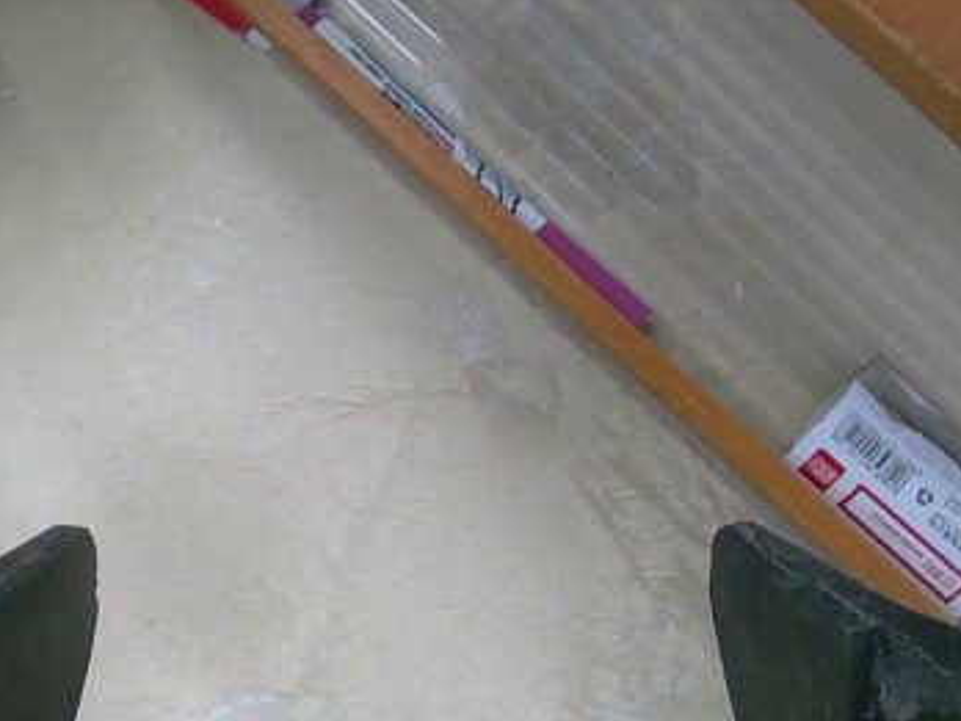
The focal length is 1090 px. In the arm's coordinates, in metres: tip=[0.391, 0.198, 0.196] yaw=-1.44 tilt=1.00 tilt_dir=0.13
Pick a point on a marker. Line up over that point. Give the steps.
Marker: at (578, 261)
Spot straight below the gripper: (405, 543)
Gap right in the image ≈ 0.052 m
Gap up in the image ≈ 0.084 m
Image right, in the arm's axes = (cos(yaw), sin(yaw)) = (cos(-1.44), sin(-1.44)) = (0.130, -0.991)
Image up, in the arm's axes = (-sin(yaw), cos(yaw)) = (0.991, 0.130)
Move = gap right × image right + gap up × image up = 0.052 × (0.130, -0.991) + 0.084 × (0.991, 0.130) = (0.090, -0.041) m
Target = tip + move = (0.391, 0.198) + (0.090, -0.041) = (0.481, 0.157) m
Distance to move = √(0.090² + (-0.041)²) = 0.099 m
Lined up already (within 0.02 m)? 0.099 ≥ 0.02, so no
